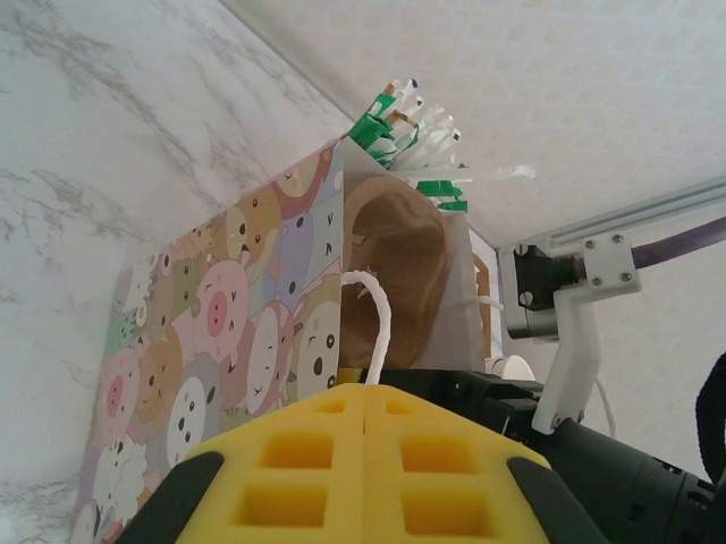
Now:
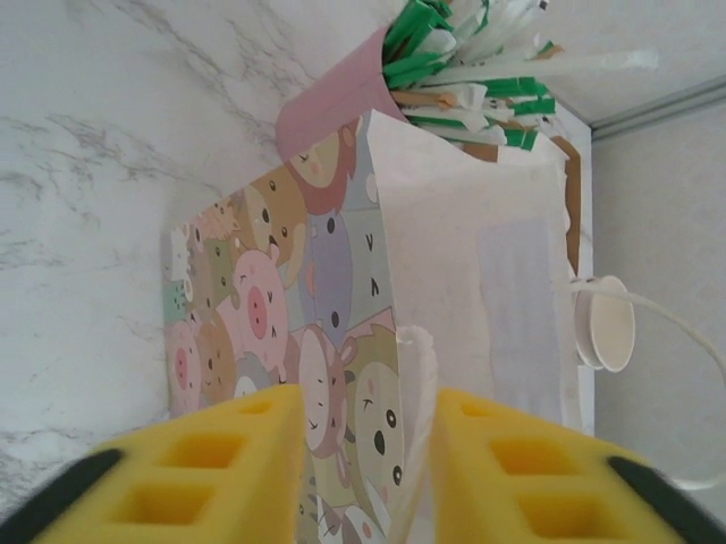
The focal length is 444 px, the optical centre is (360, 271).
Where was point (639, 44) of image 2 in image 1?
[527, 187]
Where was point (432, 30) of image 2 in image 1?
[378, 138]
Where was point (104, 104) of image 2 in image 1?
[87, 169]
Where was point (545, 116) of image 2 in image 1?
[460, 214]
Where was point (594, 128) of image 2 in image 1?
[498, 252]
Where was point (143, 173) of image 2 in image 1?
[111, 231]
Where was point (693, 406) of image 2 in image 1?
hidden
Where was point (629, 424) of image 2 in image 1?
hidden
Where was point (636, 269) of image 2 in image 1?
[540, 373]
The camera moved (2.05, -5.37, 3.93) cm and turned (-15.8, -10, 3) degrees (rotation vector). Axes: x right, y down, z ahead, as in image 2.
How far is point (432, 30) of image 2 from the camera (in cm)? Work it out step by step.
Match in image 1: (378, 138)
Lens distortion: small
With the camera's turn undone = (378, 138) rotated by (15.8, 10, -3) degrees = (454, -20)
Shift in y = -20 - 30 = -50 px
Pixels from centre = -20 - 271 = -291 px
Depth = (focal length * move down - pixels from centre * move ahead) / shift = (444 * (-5.37) - (-291) * 3.93) / (-50) = (-2384.28 - (-1143.63)) / (-50) = -1240.65 / (-50) = 24.8 cm
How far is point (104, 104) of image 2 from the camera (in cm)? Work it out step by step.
Match in image 1: (87, 169)
Lens distortion: small
With the camera's turn undone = (87, 169) rotated by (15.8, 10, -3) degrees = (156, 57)
Shift in x = 156 - 104 = 52 px
Pixels from centre = 156 - 360 = -204 px
Depth = (focal length * move right - pixels from centre * move ahead) / shift = (444 * 2.05 - (-204) * 3.93) / 52 = (910.2 - (-801.72)) / 52 = 1711.92 / 52 = 32.9 cm
